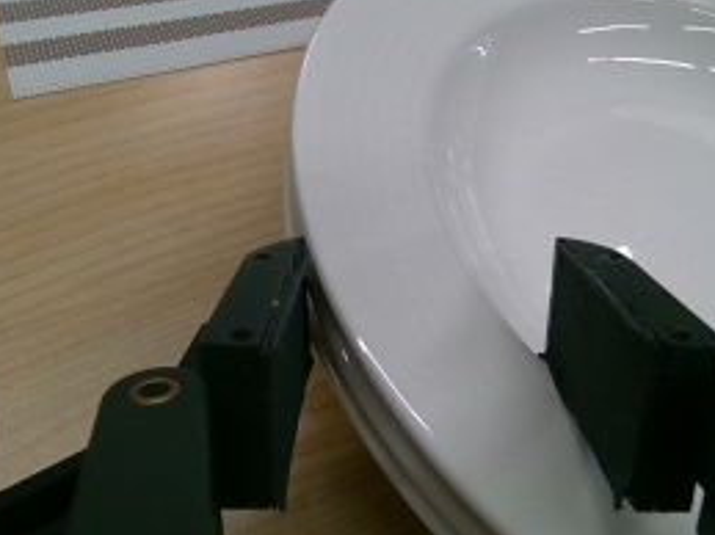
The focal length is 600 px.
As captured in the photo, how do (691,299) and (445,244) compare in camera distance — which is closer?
(445,244)

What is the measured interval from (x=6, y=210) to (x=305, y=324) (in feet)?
0.354

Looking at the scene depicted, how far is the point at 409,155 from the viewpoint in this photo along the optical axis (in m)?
0.107

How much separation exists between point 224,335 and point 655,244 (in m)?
0.125

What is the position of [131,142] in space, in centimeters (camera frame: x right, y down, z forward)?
(-6.5, -3.6, 17.5)

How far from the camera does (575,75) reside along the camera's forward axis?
171 mm

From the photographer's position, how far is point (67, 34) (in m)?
0.196

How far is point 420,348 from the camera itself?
86 mm

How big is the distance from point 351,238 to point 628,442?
0.048m

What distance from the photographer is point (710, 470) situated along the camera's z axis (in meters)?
0.063

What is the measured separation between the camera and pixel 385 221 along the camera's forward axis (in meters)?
0.098

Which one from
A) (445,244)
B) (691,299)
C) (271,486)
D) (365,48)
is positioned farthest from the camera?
(691,299)

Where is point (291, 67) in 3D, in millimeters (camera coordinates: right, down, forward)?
(-22, -68, 201)

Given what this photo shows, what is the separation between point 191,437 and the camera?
5.9cm

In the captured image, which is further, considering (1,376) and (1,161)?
(1,161)

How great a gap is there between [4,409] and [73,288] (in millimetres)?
31

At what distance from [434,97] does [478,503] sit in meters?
0.081

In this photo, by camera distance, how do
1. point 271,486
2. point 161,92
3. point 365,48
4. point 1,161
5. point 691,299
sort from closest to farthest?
point 271,486
point 365,48
point 691,299
point 1,161
point 161,92

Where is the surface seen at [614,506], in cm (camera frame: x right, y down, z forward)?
(3.3, 3.1, 7.6)

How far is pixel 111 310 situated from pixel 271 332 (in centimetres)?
8.7

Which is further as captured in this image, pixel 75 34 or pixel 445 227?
pixel 75 34

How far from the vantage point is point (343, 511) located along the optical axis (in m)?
0.128

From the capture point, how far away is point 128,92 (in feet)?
0.608
